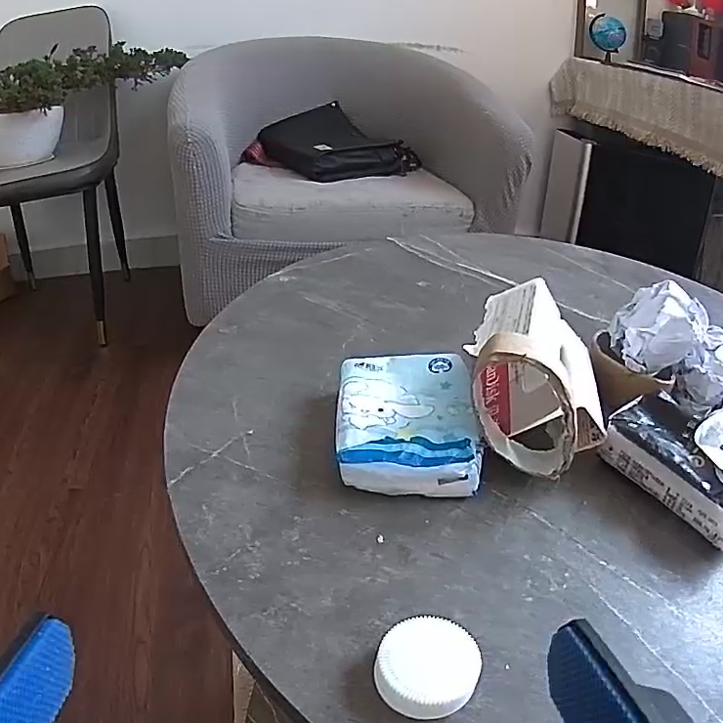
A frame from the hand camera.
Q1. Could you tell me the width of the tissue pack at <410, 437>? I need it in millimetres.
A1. I'd put it at 57 millimetres.

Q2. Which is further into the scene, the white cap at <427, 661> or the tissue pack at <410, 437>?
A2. I think the tissue pack.

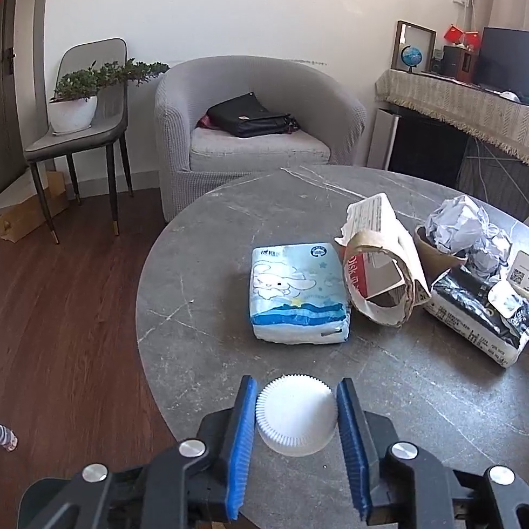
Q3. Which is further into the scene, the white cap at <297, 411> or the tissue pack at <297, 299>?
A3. I think the tissue pack.

